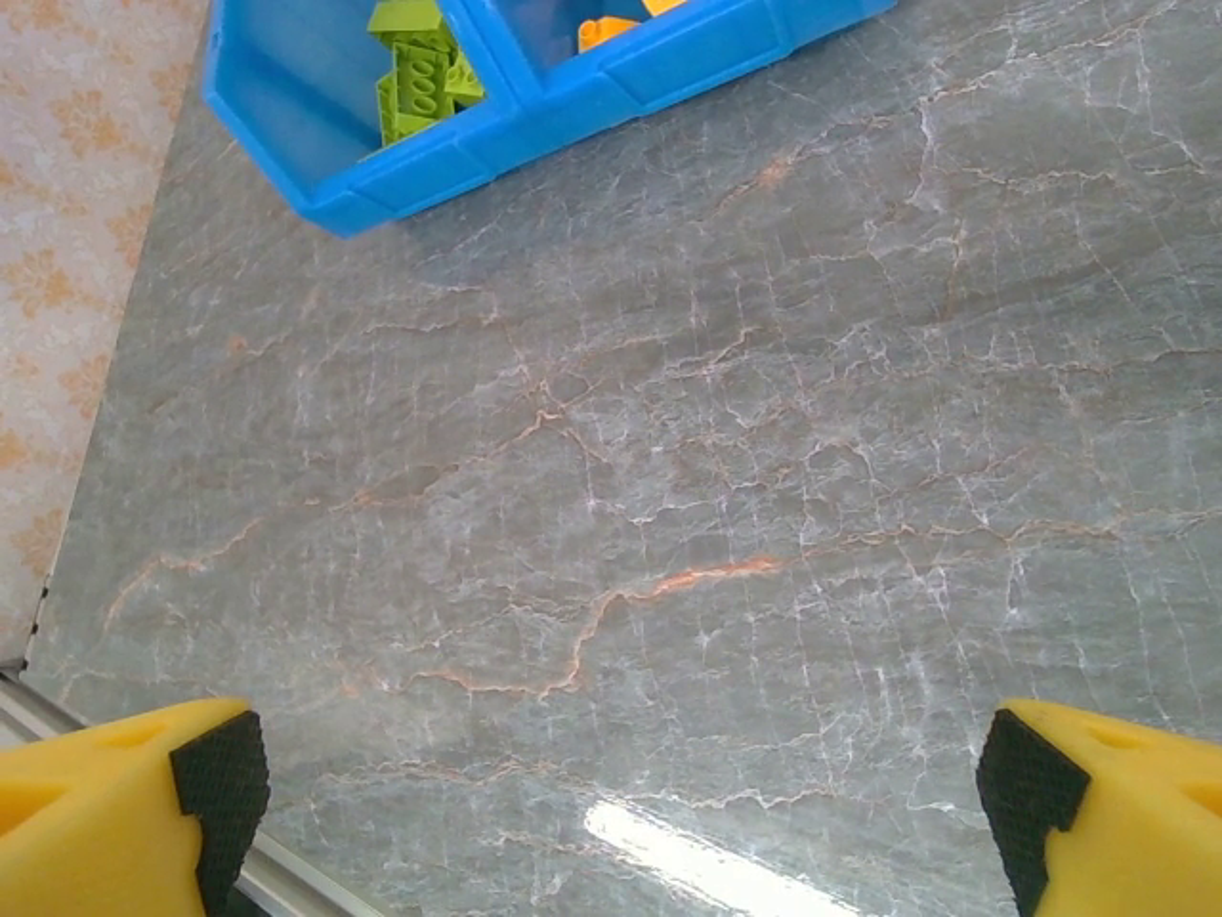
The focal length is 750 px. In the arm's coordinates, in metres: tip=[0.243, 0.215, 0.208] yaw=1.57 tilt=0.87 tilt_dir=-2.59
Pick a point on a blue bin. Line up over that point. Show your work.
Blue bin: at (294, 67)
Where the gripper would land: (921, 675)
Gap right in the picture ≈ -0.279 m
Gap up in the picture ≈ 0.318 m
Picture right, in the arm's axes = (cos(yaw), sin(yaw)) = (cos(1.57), sin(1.57)) = (0.001, 1.000)
Picture up, in the arm's axes = (-sin(yaw), cos(yaw)) = (-1.000, 0.001)
Move = gap right * picture right + gap up * picture up = -0.279 * (0.001, 1.000) + 0.318 * (-1.000, 0.001) = (-0.318, -0.279) m
Target = tip + move = (0.243, 0.215) + (-0.318, -0.279) = (-0.075, -0.064) m
Distance to move = sqrt((-0.318)^2 + (-0.279)^2) = 0.423 m
Lined up to begin with (within 0.02 m)? 0.423 >= 0.02, so no
